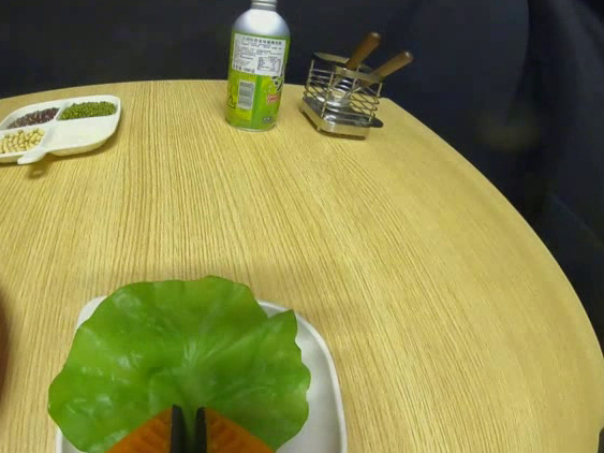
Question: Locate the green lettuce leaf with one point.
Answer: x=181, y=357

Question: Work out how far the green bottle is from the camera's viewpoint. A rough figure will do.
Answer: 33 centimeters.

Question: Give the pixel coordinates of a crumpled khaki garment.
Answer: No crumpled khaki garment in view, so I can't say.

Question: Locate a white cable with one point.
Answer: I can't tell, because I don't see any white cable.

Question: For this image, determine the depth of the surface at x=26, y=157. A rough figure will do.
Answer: 25 centimeters.

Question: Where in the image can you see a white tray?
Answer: x=325, y=406

